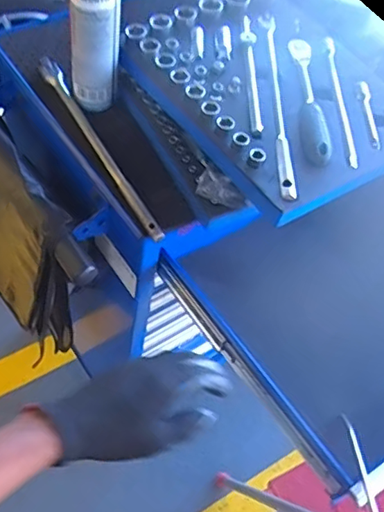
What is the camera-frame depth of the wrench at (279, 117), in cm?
72.8
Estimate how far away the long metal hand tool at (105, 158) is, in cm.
76.0
